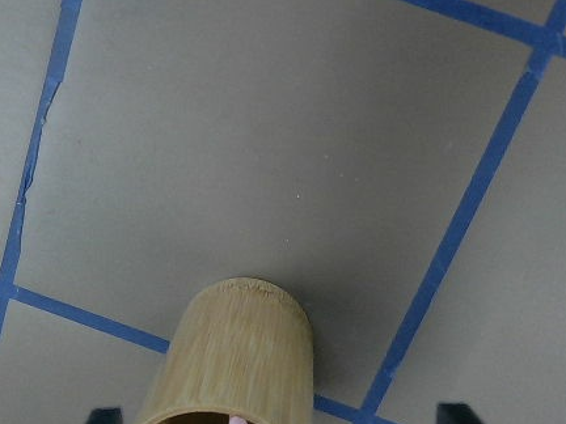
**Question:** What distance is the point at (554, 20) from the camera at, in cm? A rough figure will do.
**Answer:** I'd say 31 cm.

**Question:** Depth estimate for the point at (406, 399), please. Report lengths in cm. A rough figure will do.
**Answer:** Roughly 38 cm.

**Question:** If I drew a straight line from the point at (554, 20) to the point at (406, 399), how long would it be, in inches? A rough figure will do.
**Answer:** It comes to 9 in.

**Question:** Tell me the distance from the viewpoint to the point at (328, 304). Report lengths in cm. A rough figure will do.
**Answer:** It's roughly 36 cm from the lens.

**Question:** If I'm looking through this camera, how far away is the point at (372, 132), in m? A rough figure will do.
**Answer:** The depth is 0.33 m.

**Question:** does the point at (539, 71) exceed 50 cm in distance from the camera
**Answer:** No.

